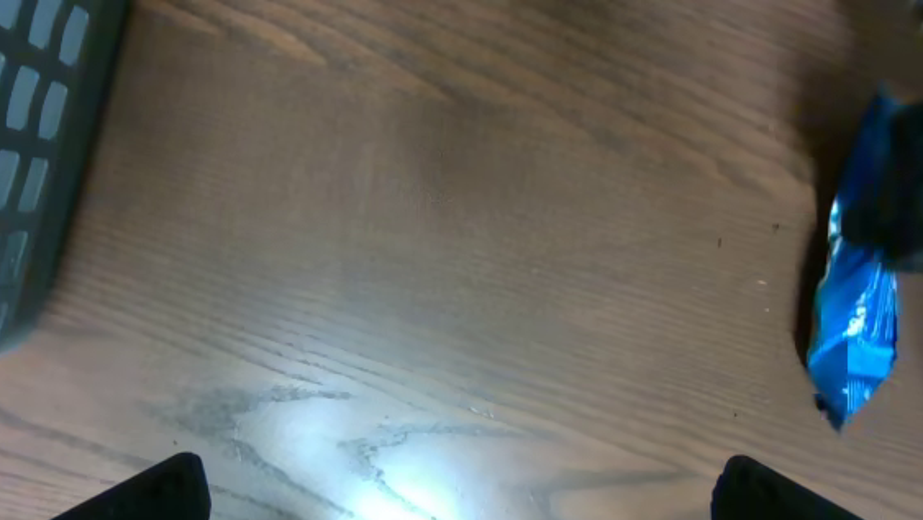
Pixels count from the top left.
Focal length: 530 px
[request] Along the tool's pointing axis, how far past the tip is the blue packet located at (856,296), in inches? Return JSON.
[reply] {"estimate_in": 8.0}
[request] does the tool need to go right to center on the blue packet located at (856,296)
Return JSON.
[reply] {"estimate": true}
